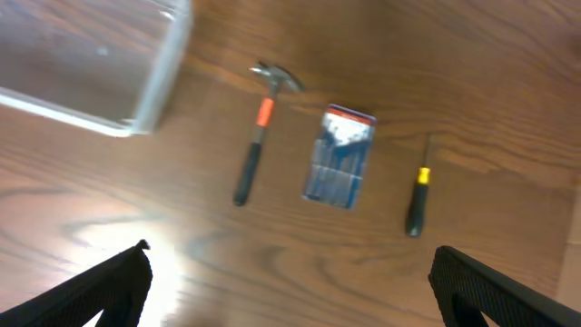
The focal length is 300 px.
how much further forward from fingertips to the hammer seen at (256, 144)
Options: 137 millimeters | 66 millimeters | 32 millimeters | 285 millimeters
285 millimeters
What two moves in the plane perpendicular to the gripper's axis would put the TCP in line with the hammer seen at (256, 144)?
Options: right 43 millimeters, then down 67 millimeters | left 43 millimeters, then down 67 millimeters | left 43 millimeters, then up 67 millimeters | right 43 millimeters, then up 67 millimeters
left 43 millimeters, then down 67 millimeters
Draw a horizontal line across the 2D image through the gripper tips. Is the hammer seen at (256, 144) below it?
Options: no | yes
no
